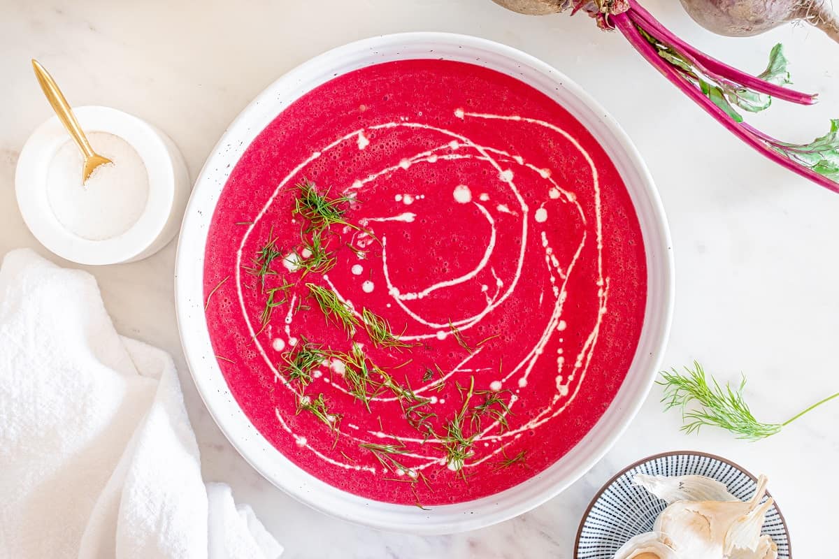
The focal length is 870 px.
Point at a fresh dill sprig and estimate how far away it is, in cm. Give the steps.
Position in the image: (319, 206)
Opposite edges: (297, 193), (356, 228)
Span in pixels = √((356 − 297)² + (228 − 193)²) = 69 px
Real span ≈ 3.2 cm
Depth = focal length × real span ÷ span in pixels = 870 × 3.2 ÷ 69 = 40.3 cm
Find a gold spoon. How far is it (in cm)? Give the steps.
Position in the image: (68, 121)
Opposite edges: (33, 59), (95, 168)
Span in pixels = √((95 − 33)² + (168 − 59)²) = 125 px
Real span ≈ 5.5 cm
Depth = focal length × real span ÷ span in pixels = 870 × 5.5 ÷ 125 = 38.3 cm
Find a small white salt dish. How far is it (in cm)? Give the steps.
Position in the image: (148, 219)
Opposite edges: (14, 180), (187, 197)
Span in pixels = √((187 − 14)² + (197 − 180)²) = 174 px
Real span ≈ 7.8 cm
Depth = focal length × real span ÷ span in pixels = 870 × 7.8 ÷ 174 = 39.0 cm
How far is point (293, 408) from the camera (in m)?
0.411
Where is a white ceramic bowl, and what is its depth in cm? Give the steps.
Position in the image: (202, 337)
Opposite edges: (293, 495), (551, 70)
Span in pixels = √((551 − 293)² + (495 − 70)²) = 497 px
Real span ≈ 22.8 cm
Depth = focal length × real span ÷ span in pixels = 870 × 22.8 ÷ 497 = 39.9 cm
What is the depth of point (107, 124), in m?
0.392
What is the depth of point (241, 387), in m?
0.409
